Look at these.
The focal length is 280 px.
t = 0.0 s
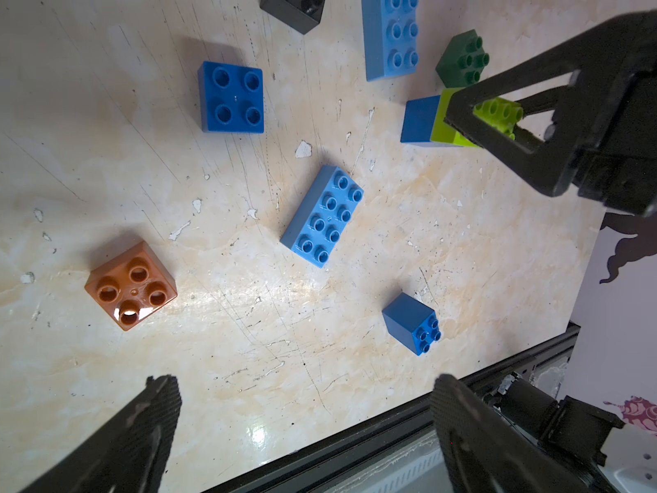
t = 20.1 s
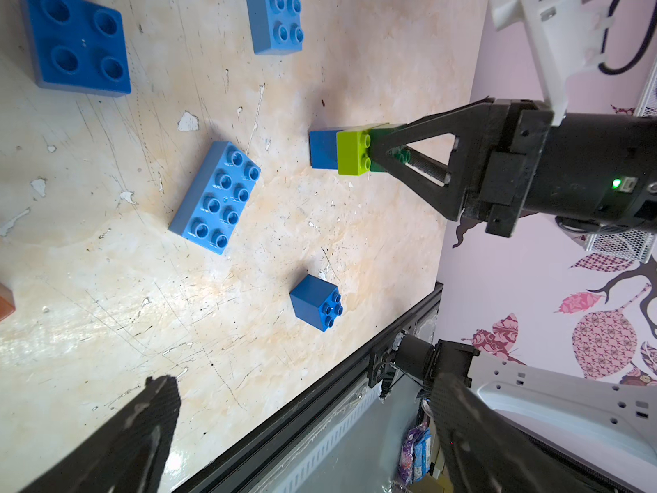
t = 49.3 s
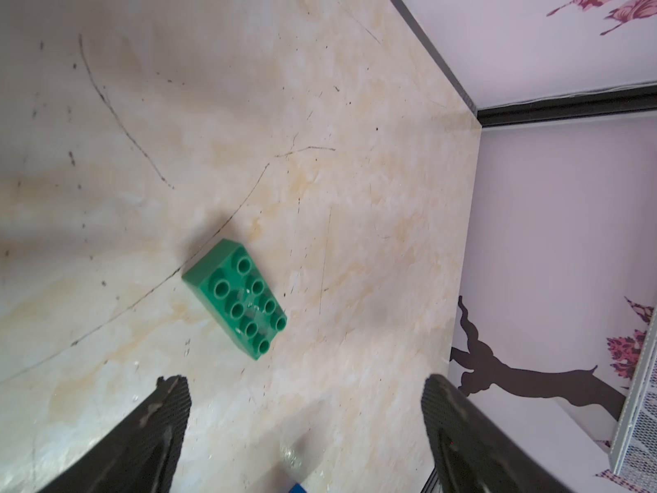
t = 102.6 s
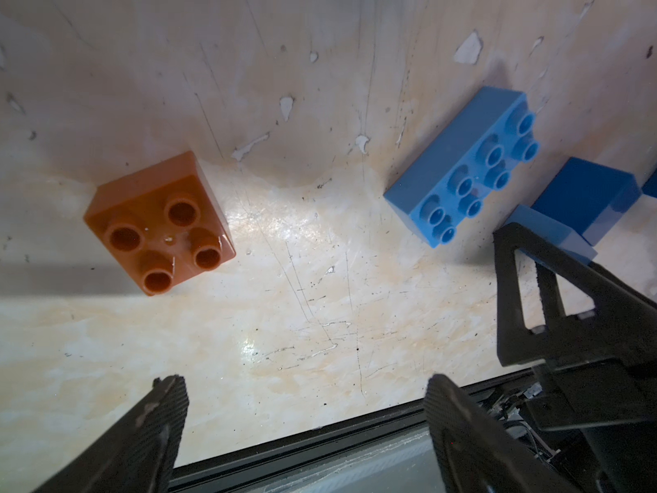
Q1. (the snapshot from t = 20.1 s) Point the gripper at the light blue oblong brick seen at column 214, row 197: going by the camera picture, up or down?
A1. up

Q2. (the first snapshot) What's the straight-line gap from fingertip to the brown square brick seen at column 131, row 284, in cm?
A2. 10.5 cm

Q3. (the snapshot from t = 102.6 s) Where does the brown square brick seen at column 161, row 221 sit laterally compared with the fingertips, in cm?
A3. 4.1 cm left

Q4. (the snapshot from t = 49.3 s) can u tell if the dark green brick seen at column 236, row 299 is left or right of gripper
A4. left

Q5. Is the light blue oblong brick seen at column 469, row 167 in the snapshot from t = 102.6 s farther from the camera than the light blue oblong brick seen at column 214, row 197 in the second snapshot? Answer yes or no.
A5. no

